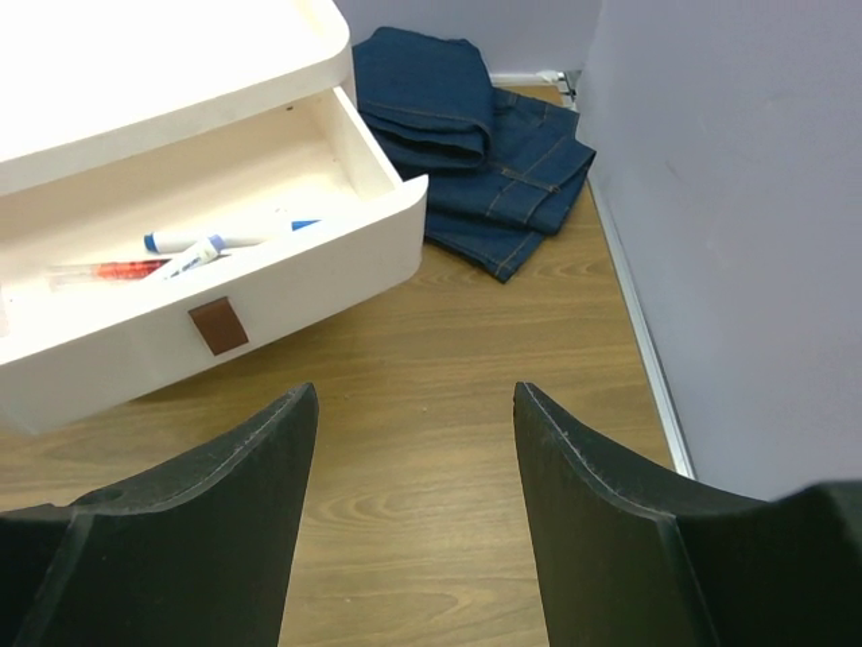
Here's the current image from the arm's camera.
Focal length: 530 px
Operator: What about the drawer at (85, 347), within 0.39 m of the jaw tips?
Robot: yep
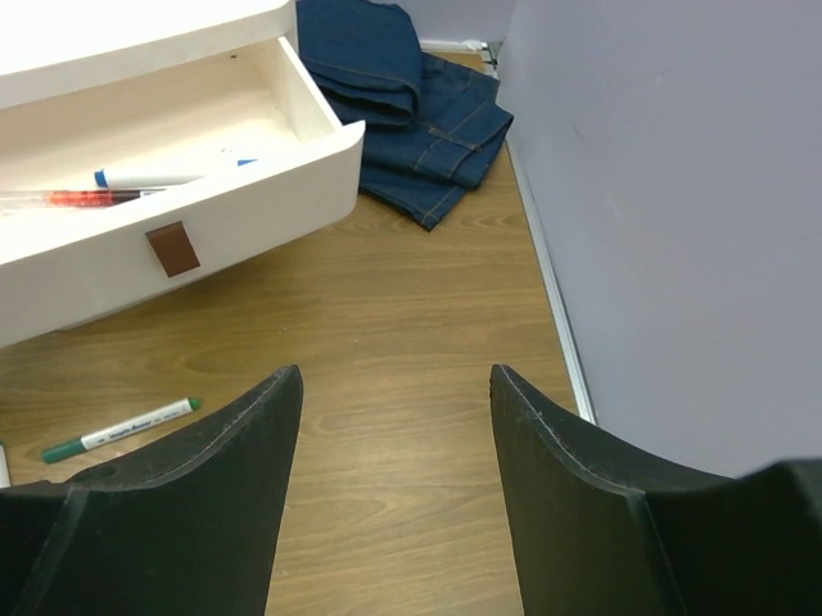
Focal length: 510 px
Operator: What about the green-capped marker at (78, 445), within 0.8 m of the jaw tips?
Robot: yep
